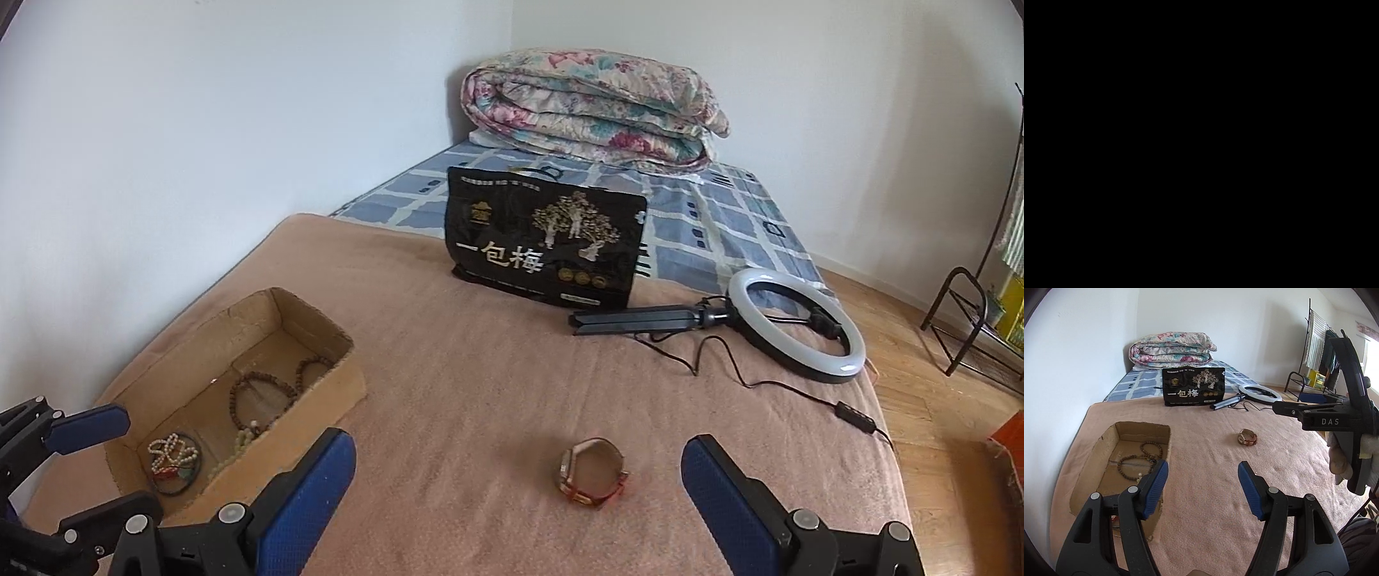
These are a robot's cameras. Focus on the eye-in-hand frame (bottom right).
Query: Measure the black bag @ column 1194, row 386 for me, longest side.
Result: 237mm.
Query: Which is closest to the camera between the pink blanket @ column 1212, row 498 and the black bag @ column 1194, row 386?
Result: The pink blanket.
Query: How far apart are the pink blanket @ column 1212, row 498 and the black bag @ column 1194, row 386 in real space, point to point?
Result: 387mm.
